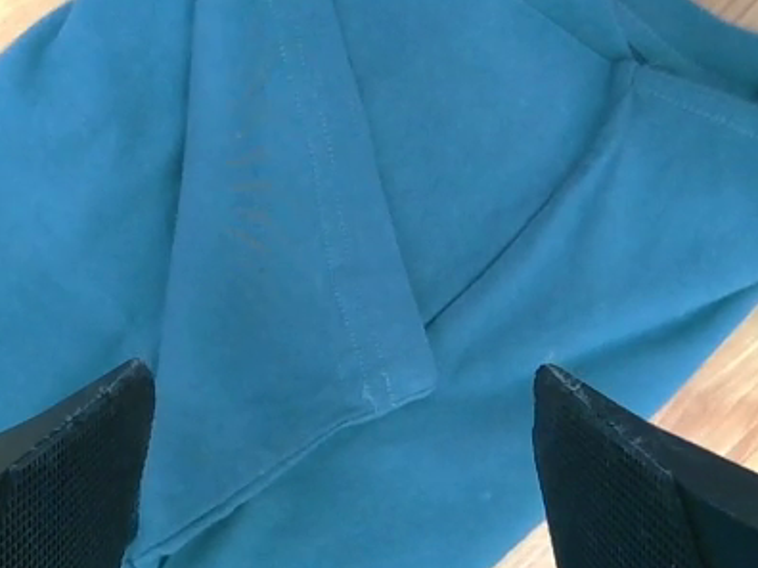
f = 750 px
Straight-line range from the fingertips to the cloth @ (339, 157): one hundred ten millimetres.
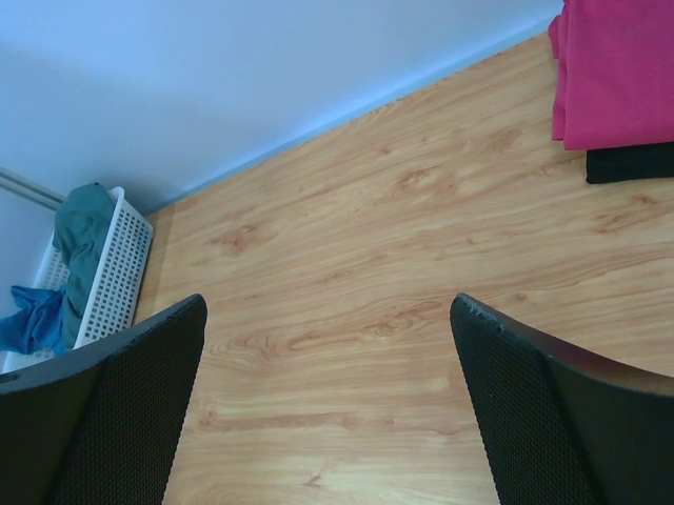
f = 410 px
Straight-line range from the fingertips to the cloth @ (612, 44): three hundred seventy-nine millimetres.
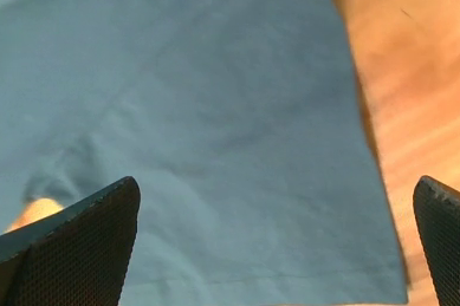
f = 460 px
Straight-line range from the fingertips to the grey cloth @ (122, 13): one hundred forty-three millimetres.
